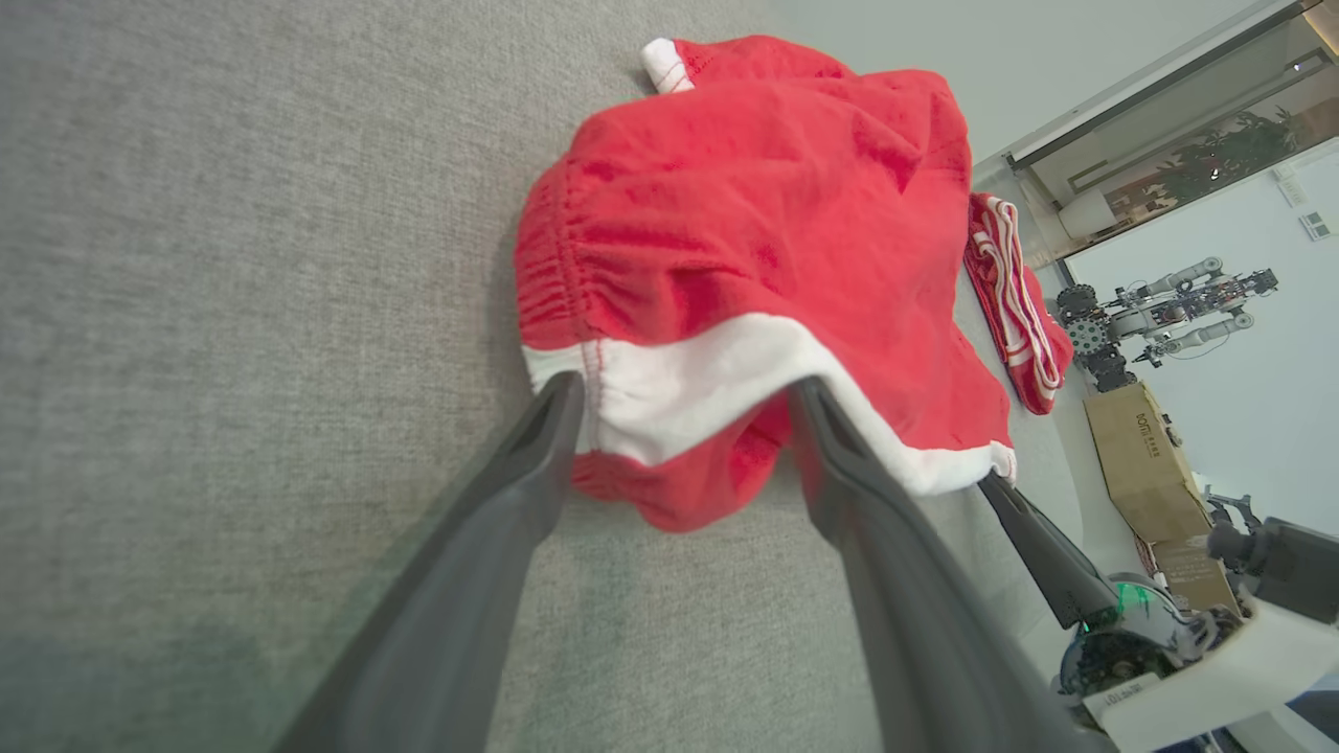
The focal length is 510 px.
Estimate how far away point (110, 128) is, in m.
0.080
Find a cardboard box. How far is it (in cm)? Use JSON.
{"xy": [1145, 469], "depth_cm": 209.7}
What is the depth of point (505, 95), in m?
0.140
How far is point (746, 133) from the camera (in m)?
0.135
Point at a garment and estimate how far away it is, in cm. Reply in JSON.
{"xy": [741, 236], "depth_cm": 12.1}
